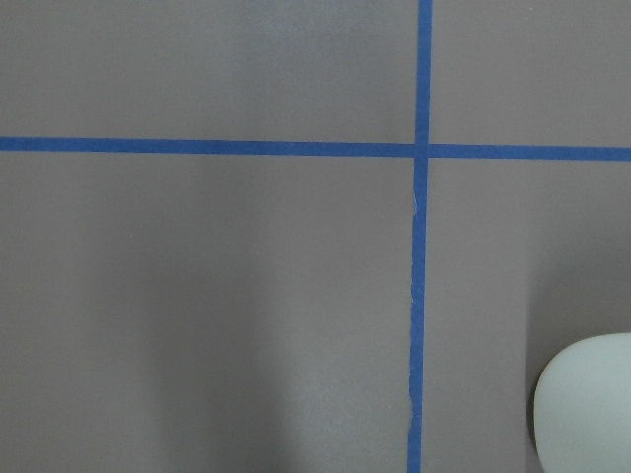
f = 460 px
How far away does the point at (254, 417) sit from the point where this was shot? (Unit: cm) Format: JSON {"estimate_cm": 33.5}
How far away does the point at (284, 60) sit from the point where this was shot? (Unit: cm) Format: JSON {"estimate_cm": 32.8}
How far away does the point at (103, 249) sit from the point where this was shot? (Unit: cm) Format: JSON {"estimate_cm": 32.9}
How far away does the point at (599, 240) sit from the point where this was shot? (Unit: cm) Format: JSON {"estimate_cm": 33.7}
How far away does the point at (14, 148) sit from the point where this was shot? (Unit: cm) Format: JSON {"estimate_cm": 32.5}
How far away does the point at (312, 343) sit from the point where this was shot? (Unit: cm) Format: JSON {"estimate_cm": 33.5}
